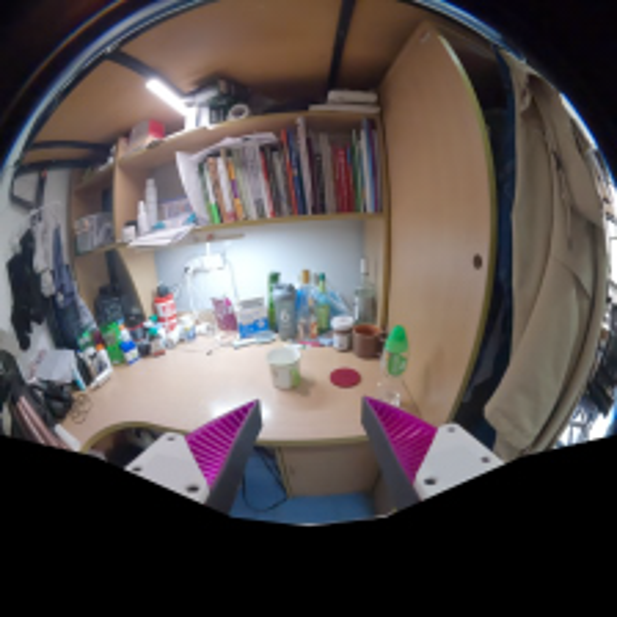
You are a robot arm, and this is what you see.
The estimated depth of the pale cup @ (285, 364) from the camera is 63.3cm.
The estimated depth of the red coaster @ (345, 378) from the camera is 69.3cm.
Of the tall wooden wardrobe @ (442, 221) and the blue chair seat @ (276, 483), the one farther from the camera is the blue chair seat.
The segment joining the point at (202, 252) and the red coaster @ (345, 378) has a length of 85.8cm.
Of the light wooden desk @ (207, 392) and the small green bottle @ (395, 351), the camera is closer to the small green bottle.
